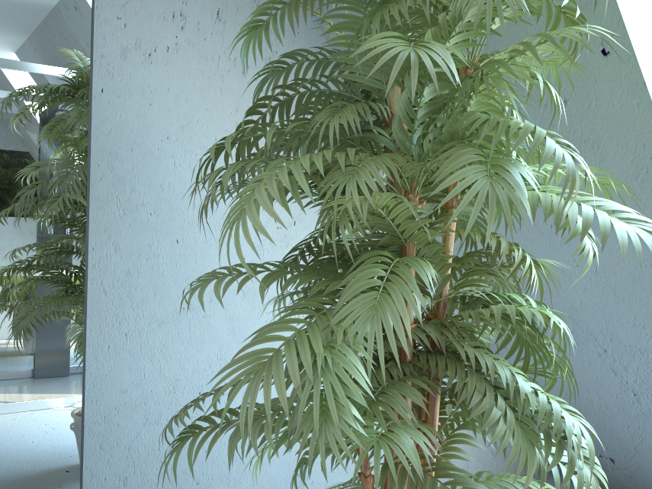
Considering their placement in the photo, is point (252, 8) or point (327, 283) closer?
point (327, 283)

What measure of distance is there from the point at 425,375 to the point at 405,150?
17.2 inches

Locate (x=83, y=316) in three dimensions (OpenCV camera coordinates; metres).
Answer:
(-0.75, 0.22, 2.08)

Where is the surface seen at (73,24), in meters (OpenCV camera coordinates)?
(-0.77, -0.67, 2.04)

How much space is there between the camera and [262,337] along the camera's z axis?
1089mm

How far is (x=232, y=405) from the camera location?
2355 millimetres

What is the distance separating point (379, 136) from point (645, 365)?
1603 millimetres

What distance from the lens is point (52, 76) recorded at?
2006 millimetres

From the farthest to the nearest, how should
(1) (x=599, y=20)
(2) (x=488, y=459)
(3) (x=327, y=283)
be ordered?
(2) (x=488, y=459)
(1) (x=599, y=20)
(3) (x=327, y=283)

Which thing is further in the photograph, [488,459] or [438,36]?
[488,459]

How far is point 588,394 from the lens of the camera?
2.75 m

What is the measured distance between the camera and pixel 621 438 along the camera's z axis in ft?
9.10

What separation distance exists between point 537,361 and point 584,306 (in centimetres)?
98

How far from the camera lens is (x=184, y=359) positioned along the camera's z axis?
88.5 inches

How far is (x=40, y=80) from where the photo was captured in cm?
199

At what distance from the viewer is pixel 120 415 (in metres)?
2.13

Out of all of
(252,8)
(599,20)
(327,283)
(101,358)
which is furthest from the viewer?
(252,8)

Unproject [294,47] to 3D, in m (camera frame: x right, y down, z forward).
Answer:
(-0.11, -0.72, 2.46)

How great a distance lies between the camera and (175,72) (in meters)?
2.21

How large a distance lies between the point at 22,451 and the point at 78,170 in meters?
0.85

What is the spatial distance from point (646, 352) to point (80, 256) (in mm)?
1916

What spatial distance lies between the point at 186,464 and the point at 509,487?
123 centimetres

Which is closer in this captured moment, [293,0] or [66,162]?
[293,0]
